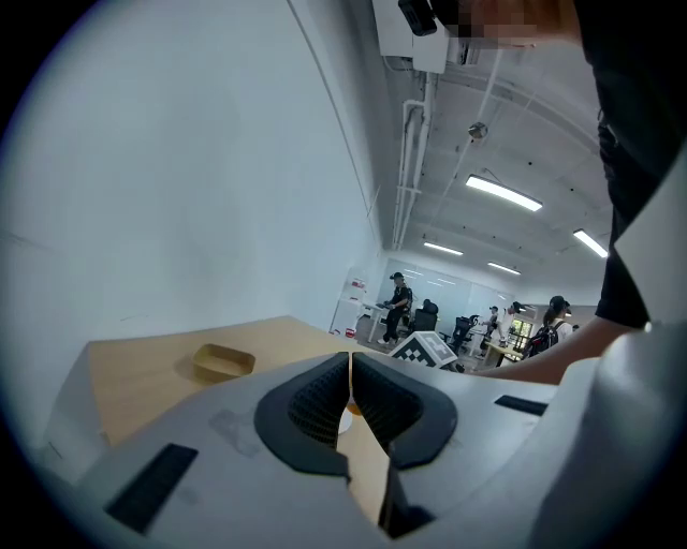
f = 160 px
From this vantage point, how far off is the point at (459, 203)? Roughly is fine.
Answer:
The z-distance from the camera to the point at (459, 203) is 10 feet.
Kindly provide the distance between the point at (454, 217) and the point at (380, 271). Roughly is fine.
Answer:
distance from the point at (454, 217) to the point at (380, 271) is roughly 8 feet
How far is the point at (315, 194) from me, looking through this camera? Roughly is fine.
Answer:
The point at (315, 194) lies at roughly 3 feet from the camera.
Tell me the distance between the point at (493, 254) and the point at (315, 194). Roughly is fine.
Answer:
The estimated distance from the point at (315, 194) to the point at (493, 254) is 18 feet.
